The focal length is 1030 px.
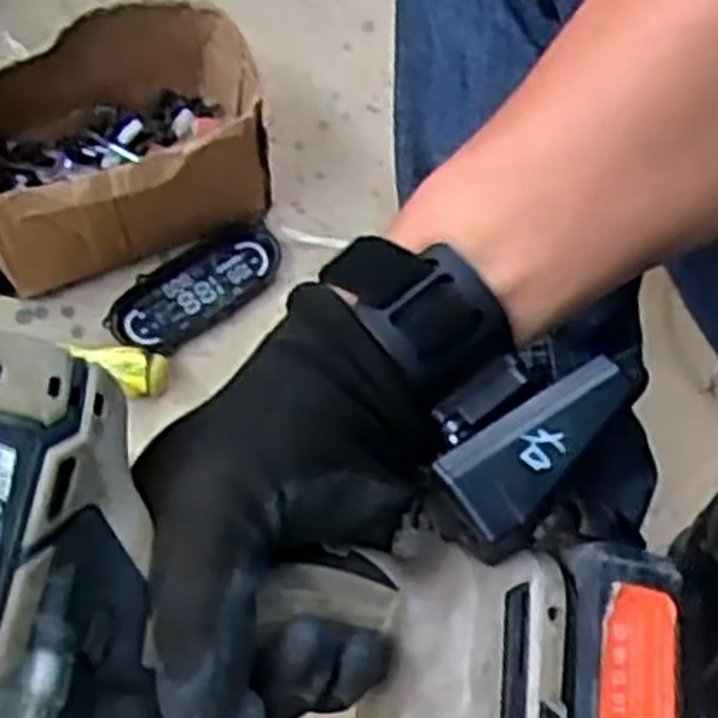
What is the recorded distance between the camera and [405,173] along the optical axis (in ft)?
1.562

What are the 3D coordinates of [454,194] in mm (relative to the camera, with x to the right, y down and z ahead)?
(28, -49, 312)

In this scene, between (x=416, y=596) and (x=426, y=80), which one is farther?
(x=426, y=80)

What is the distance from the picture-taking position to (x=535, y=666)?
296 mm

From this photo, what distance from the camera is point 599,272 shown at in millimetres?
314

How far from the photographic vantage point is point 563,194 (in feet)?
0.997

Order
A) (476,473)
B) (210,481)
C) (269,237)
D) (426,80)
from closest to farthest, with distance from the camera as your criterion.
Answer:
(210,481), (476,473), (426,80), (269,237)

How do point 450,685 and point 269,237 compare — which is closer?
point 450,685

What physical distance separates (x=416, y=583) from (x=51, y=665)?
0.378 ft

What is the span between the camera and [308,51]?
807mm

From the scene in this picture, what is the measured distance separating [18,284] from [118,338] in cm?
7.6

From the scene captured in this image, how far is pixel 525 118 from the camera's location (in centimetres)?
31.4

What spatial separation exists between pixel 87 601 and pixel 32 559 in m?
0.022

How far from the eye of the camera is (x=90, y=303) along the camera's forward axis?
69.7cm

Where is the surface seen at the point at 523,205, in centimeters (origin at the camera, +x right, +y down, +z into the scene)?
(4.8, -4.5, 30.5)

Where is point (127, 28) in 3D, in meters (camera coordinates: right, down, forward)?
(-0.158, -0.224, 0.702)

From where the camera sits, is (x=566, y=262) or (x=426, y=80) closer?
(x=566, y=262)

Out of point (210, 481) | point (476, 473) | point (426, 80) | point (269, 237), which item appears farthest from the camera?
point (269, 237)

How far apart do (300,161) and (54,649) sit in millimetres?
563

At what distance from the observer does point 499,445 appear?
303 millimetres

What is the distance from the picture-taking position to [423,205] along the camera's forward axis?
31.7 centimetres

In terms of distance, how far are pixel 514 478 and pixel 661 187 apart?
94mm

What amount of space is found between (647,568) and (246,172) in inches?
17.33
